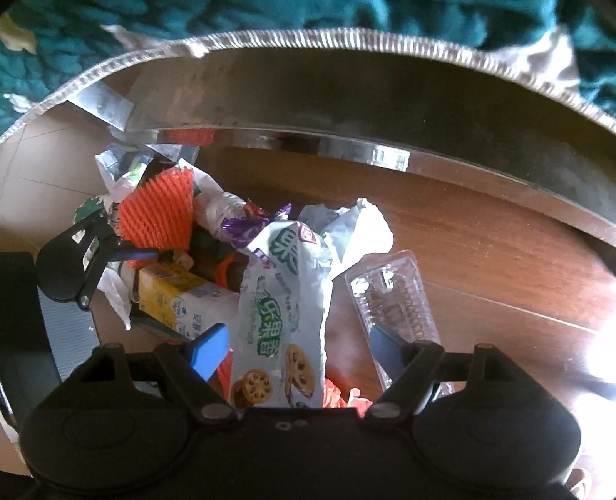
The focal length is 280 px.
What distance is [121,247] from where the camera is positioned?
20.6 centimetres

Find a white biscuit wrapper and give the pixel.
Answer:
[283,307]

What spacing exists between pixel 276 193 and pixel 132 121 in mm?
162

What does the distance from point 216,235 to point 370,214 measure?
147 millimetres

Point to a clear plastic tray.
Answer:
(392, 303)

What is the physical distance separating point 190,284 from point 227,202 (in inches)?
3.29

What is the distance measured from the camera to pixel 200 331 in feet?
0.75

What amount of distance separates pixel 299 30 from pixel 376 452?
0.11 m

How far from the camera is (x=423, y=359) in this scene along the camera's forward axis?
0.08 m

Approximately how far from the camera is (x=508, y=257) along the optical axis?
0.21 metres

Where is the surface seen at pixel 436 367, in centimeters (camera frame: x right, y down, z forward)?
(4.0, 3.2, 7.4)

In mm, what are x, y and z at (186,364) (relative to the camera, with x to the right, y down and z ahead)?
(-34, 30, 76)

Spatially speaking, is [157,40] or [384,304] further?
[384,304]

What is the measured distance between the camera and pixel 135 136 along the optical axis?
0.747 ft

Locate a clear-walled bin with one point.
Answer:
(346, 77)

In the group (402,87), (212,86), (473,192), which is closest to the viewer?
(402,87)

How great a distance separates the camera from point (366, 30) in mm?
61

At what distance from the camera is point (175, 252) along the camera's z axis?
27.6 cm

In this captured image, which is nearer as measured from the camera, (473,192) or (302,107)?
(302,107)

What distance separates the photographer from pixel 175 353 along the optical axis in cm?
8.2
